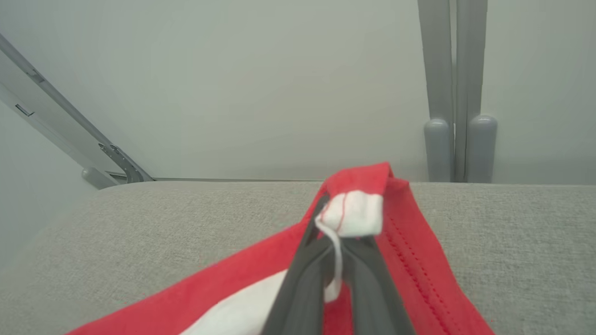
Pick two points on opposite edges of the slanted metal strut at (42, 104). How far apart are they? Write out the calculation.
Actual size ~ 11.4 cm
Edge pixels: (27, 121), (57, 90)
Apparent size = sqrt((57 - 27)**2 + (121 - 90)**2) = 43 px
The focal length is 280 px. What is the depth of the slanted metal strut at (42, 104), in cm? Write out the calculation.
Depth = focal length * actual size / apparent size = 280 * 11.4 / 43 = 74.2 cm
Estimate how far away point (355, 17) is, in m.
0.38
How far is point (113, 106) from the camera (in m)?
0.68
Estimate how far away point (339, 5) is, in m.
0.37
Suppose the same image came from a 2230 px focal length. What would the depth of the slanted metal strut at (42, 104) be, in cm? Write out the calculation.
Depth = focal length * actual size / apparent size = 2230 * 11.4 / 43 = 591.2 cm
